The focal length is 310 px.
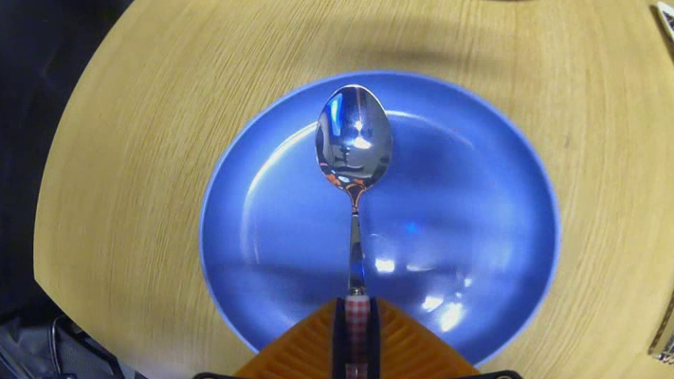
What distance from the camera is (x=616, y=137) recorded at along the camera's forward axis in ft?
0.522

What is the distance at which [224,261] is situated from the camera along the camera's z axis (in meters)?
0.183

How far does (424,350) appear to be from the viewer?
9.5cm

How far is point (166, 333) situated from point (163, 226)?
10.8cm

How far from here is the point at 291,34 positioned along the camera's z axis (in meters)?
0.220

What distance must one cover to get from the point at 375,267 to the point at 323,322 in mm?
64

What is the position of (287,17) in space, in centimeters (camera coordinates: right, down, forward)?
(-4.5, -16.6, 22.4)

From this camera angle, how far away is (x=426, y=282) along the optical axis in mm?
171

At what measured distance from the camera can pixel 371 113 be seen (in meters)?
0.169

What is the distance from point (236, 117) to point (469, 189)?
171 mm

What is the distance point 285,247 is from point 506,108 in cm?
17.9

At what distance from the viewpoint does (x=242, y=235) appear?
19.1 centimetres

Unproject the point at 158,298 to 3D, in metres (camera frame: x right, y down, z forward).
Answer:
(-0.150, 0.105, 0.213)

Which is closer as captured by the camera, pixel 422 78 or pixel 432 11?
pixel 422 78

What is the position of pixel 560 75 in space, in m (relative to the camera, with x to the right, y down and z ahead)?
(0.168, -0.098, 0.175)

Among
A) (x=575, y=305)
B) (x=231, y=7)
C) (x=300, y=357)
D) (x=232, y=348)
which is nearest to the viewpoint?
(x=300, y=357)

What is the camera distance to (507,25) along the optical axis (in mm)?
188

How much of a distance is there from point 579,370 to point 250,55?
15.30 inches

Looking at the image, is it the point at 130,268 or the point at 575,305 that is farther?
the point at 130,268

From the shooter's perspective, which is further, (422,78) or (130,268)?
(130,268)

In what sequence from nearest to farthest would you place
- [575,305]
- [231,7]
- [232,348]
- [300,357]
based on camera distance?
1. [300,357]
2. [575,305]
3. [232,348]
4. [231,7]

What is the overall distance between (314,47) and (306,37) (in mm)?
15

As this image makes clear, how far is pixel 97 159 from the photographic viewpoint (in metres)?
0.246
